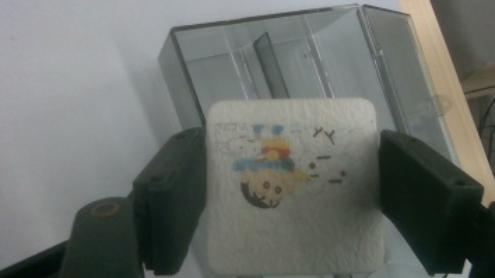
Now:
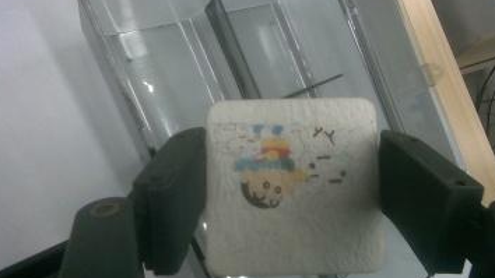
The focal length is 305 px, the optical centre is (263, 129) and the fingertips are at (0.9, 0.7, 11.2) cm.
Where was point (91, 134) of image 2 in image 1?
[156, 144]
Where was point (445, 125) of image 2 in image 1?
[451, 151]
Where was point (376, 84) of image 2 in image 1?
[392, 105]
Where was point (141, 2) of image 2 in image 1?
[209, 39]
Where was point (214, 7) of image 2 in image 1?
[262, 42]
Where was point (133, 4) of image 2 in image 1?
[204, 41]
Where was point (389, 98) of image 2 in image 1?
[403, 118]
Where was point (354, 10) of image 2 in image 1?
[380, 51]
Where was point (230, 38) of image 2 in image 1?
[271, 66]
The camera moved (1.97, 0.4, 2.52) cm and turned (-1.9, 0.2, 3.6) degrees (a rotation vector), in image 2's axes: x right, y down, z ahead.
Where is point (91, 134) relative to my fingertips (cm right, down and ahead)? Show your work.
In image 1: (156, 144)
Lens distortion: small
With the camera's turn undone = (156, 144) rotated by (1.9, -0.2, -3.6) degrees = (156, 141)
Disparity in x = 156 - 91 = 65 px
Pixels from centre = 156 - 263 = -107 px
Depth = (focal length * move right - pixels from centre * move ahead) / disparity = (305 * 1.97 - (-107) * 2.52) / 65 = (600.85 - (-269.64)) / 65 = 870.49 / 65 = 13.4 cm
Right of the camera = (x - centre x) * depth / focal length = (91 - 263) * 13.4 / 305 = -7.6 cm
Down from the camera = (y - centre y) * depth / focal length = (134 - 129) * 13.4 / 305 = 0.2 cm
Offset = (right, down, depth) - fingertips = (-7.6, 0.2, 13.4) - (0.9, 0.7, 11.2) = (-8.5, -0.5, 2.2) cm
Is that point where the fingertips would close? no
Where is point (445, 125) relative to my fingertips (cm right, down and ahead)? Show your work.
In image 1: (451, 151)
Lens distortion: small
With the camera's turn undone = (451, 151) rotated by (1.9, -0.2, -3.6) degrees = (450, 129)
Disparity in x = 450 - 445 = 5 px, too small to triangulate
Depth ≈ 26.1 cm
Right of the camera = (x - centre x) * depth / focal length = (445 - 263) * 26.1 / 305 = 15.6 cm
Down from the camera = (y - centre y) * depth / focal length = (125 - 129) * 26.1 / 305 = -0.3 cm
Offset = (right, down, depth) - fingertips = (15.6, -0.3, 26.1) - (0.9, 0.7, 11.2) = (14.7, -1.0, 14.9) cm
Is that point where the fingertips would close? no
